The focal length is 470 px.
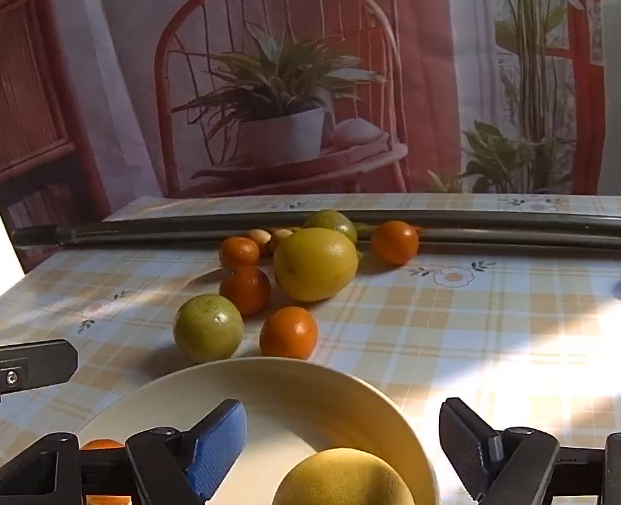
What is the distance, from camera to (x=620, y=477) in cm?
6.2

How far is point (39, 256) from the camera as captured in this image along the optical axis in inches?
26.93

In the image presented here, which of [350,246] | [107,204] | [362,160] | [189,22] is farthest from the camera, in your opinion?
[362,160]

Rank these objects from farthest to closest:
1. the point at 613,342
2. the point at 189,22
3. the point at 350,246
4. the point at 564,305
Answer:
the point at 189,22 > the point at 350,246 > the point at 564,305 > the point at 613,342

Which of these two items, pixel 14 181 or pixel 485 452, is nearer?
pixel 485 452

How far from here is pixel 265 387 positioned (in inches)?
10.22

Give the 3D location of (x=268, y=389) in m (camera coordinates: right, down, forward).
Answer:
(-0.024, 0.076, 0.259)

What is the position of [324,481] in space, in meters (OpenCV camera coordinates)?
(0.004, 0.077, 0.148)

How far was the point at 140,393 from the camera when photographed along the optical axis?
0.26 m

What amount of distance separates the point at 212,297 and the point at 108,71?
0.55 metres

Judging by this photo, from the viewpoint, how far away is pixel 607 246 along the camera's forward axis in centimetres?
33.9

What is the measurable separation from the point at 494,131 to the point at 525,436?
882 millimetres

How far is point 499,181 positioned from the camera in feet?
2.98

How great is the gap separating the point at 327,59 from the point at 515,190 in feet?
1.54

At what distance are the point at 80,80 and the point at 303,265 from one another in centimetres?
57.1

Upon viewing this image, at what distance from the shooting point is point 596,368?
0.784ft

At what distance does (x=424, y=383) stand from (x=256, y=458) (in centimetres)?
10.5

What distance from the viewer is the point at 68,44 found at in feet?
2.08

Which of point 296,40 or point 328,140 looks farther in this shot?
point 328,140

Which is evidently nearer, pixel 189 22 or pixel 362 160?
pixel 189 22

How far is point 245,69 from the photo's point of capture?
72.3 cm

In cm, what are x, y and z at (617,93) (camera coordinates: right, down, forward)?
(85.6, -47.4, 109.5)

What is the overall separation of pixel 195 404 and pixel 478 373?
16.6 centimetres
